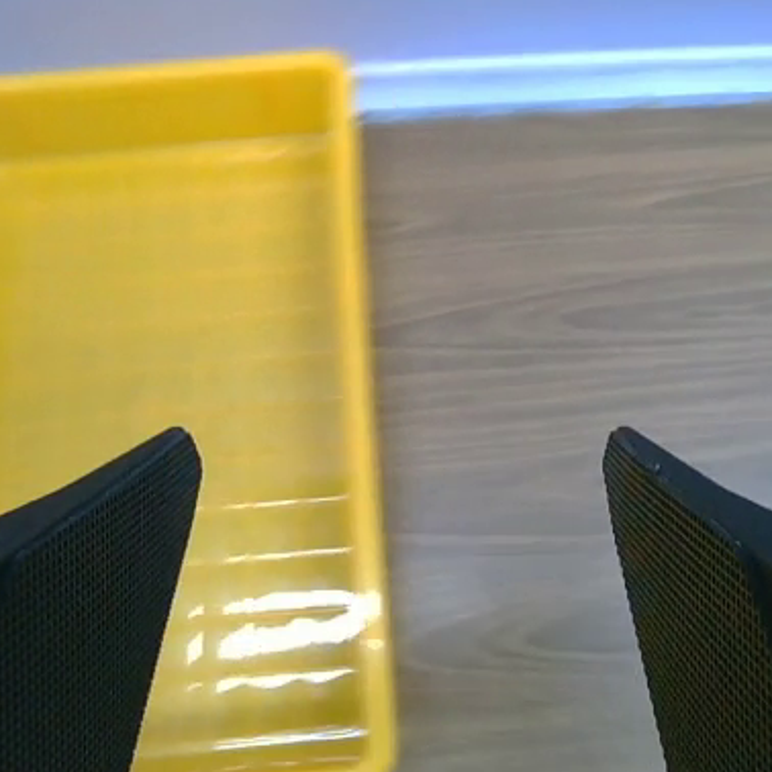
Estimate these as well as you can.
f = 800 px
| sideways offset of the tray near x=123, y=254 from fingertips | left by 17.3 centimetres |
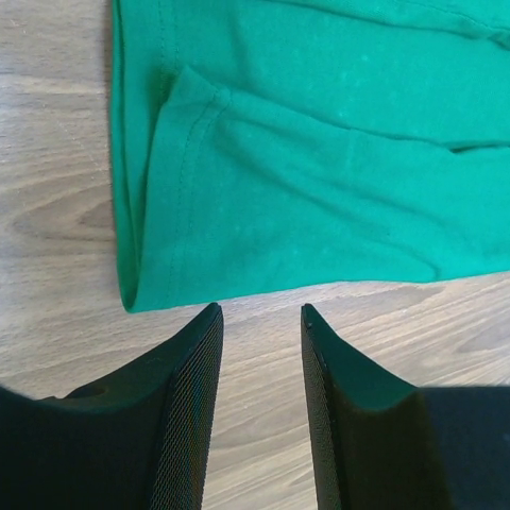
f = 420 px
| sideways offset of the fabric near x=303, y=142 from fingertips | right by 1.8 centimetres |
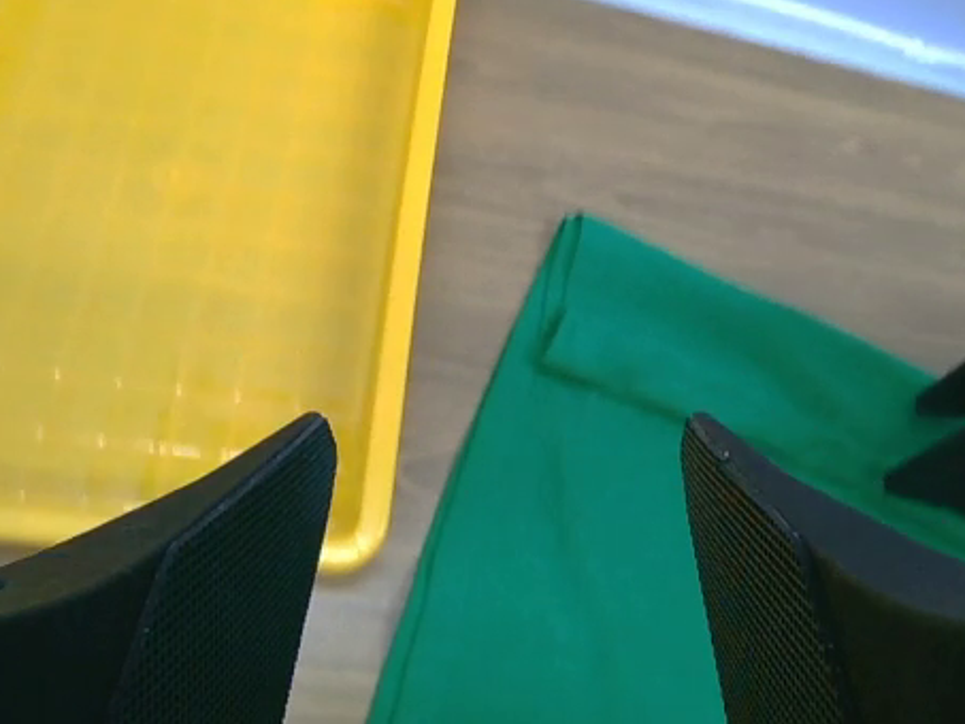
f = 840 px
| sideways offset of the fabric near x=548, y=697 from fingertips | right by 1.0 centimetres |
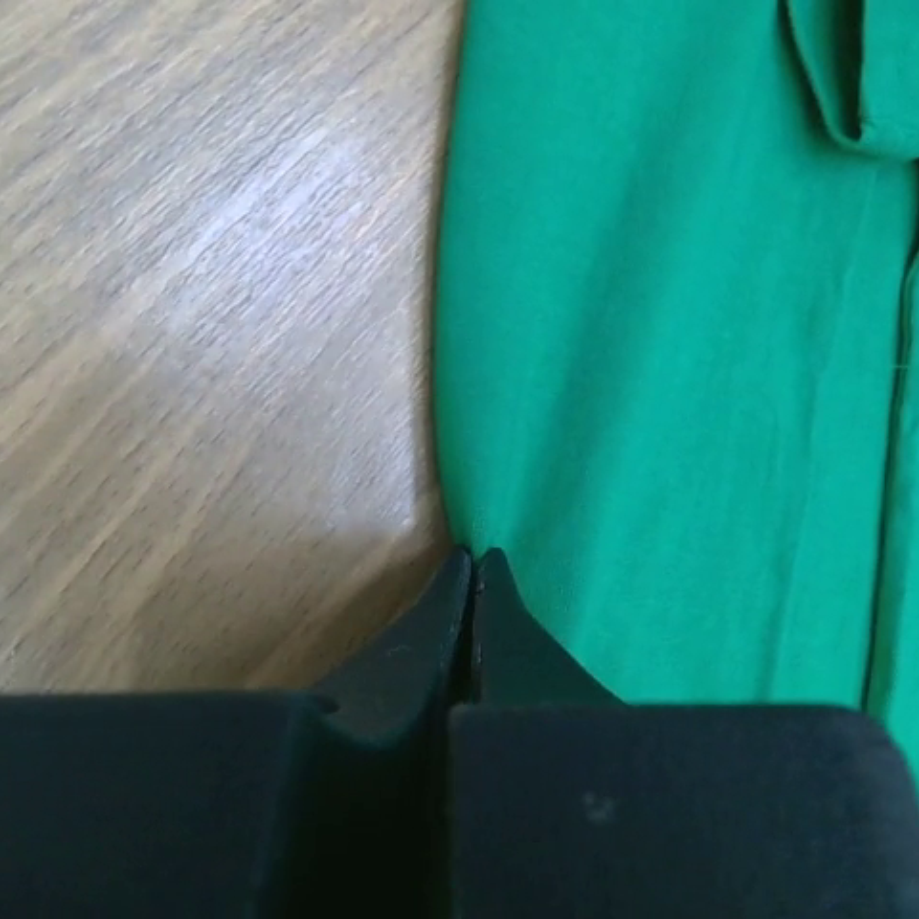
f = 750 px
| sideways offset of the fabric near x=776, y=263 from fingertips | right by 7.5 centimetres |
